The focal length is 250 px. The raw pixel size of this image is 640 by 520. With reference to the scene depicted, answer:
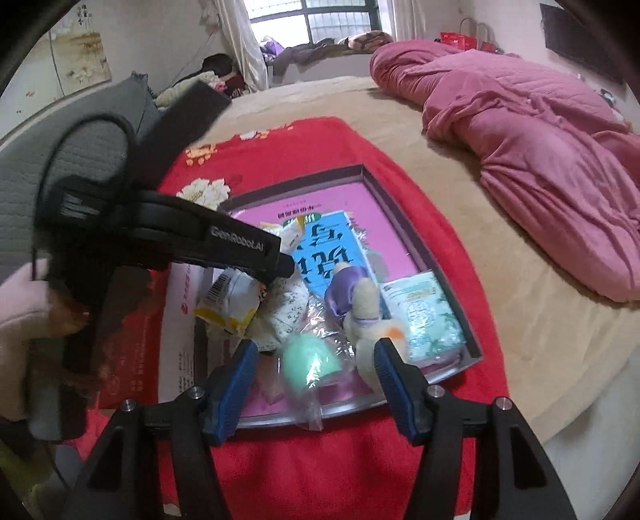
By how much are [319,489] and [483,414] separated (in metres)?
0.141

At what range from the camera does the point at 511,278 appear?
0.215 metres

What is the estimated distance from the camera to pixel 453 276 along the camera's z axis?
0.215m

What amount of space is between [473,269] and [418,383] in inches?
7.31

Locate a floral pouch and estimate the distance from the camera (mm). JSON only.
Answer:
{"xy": [288, 303], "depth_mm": 199}

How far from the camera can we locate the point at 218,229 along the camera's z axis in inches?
3.85

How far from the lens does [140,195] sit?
72mm

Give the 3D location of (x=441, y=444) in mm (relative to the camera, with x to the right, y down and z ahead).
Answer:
(35, 47, 52)

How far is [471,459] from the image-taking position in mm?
124

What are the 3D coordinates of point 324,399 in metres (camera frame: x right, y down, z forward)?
(0.005, 0.094, 0.177)

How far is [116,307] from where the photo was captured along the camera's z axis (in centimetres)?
9.0

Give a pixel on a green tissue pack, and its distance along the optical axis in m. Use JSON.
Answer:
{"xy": [424, 316], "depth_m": 0.174}

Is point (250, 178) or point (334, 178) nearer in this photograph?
point (334, 178)

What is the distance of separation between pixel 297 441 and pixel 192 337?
126 mm

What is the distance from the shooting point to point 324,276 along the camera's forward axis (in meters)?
0.252

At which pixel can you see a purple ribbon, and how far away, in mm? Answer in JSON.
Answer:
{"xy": [340, 291], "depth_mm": 183}

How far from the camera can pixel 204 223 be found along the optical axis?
9.2 cm

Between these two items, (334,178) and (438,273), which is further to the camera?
(334,178)

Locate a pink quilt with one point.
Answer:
[540,139]

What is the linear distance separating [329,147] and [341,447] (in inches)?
19.44

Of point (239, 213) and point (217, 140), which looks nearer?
point (239, 213)

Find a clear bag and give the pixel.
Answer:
(310, 364)
